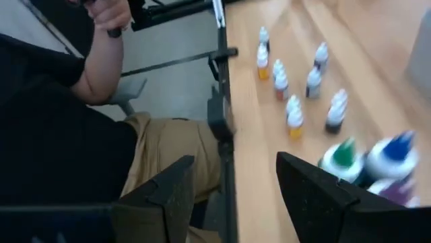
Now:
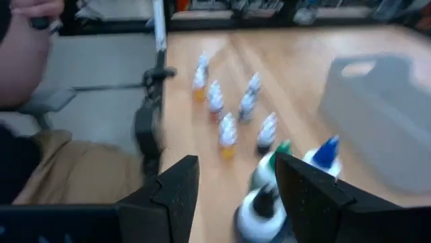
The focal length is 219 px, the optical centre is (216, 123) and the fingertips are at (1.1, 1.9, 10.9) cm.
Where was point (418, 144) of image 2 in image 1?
out of view
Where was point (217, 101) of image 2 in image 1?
[282, 81]
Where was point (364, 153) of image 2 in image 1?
out of view
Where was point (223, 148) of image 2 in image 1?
[290, 130]
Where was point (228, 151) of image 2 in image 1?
[295, 132]
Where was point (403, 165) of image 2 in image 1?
out of view
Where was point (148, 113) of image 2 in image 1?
[218, 104]
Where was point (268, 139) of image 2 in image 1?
[338, 118]
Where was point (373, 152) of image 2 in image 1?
out of view
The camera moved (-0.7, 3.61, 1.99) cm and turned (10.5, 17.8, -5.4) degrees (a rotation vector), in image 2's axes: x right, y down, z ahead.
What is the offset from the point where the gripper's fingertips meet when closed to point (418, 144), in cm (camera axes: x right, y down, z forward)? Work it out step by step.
Same point in image 1: out of view, so can't triangulate
Depth by eye: about 21.4 cm
Right of the camera: about 19.9 cm
Down from the camera: about 2.1 cm
Offset = (right, down, depth) - fingertips = (19.9, 2.1, 21.4) - (1.1, 1.9, 10.9) = (18.8, 0.2, 10.5) cm
If I closed now, would that point be between the fingertips? no
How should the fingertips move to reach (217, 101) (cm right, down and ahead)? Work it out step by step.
Same point in image 1: (282, 81)
Lens distortion: small
Corrected for the turn = (282, 81) rotated by (-10.5, -17.8, 5.4) degrees = (213, 126)
Parallax in y = 126 - 101 = 25 px
Pixels from centre = 126 - 123 = 3 px
Depth = (focal length * move down - pixels from centre * move ahead) / parallax = (219 * 3.61 - 3 * 1.99) / 25 = (790.59 - 5.97) / 25 = 784.62 / 25 = 31.4 cm
Right of the camera = (x - centre x) * depth / focal length = (217 - 216) * 31.4 / 219 = 0.1 cm
Down from the camera = (y - centre y) * depth / focal length = (101 - 123) * 31.4 / 219 = -3.2 cm
Offset = (right, down, depth) - fingertips = (0.1, -3.2, 31.4) - (1.1, 1.9, 10.9) = (-1.0, -5.1, 20.5) cm
If I closed now, would that point be between the fingertips? no
